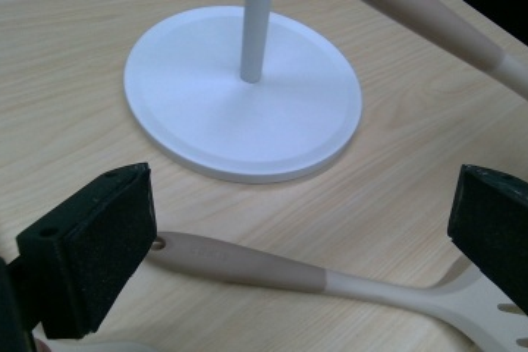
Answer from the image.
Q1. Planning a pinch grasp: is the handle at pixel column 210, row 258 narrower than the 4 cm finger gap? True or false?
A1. true

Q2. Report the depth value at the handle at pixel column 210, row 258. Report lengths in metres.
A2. The handle at pixel column 210, row 258 sits about 0.192 m away.

